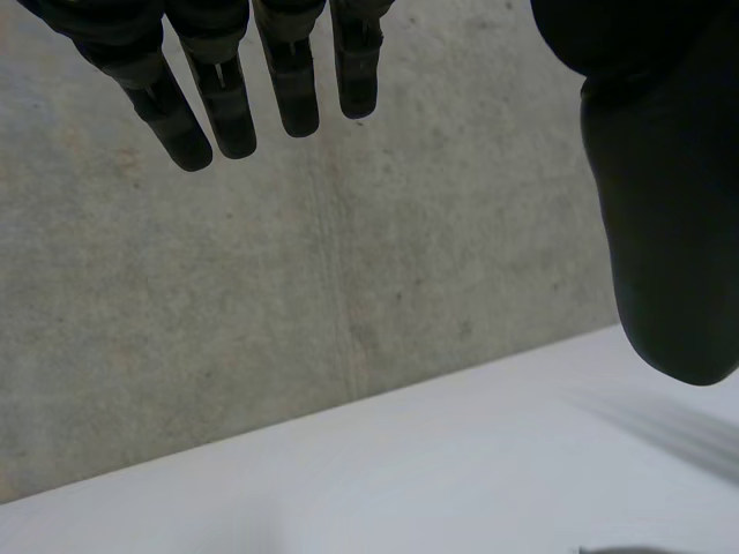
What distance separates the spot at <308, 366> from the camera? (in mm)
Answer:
Looks like 697 mm.
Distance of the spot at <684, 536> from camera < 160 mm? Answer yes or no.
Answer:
no
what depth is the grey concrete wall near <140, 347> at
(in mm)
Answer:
It's about 616 mm away.
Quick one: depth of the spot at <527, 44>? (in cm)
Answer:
Looks like 76.7 cm.
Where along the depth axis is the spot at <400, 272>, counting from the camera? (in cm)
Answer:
73.2 cm or so.
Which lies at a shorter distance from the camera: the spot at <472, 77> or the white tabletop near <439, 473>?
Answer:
The closer one is the white tabletop near <439, 473>.
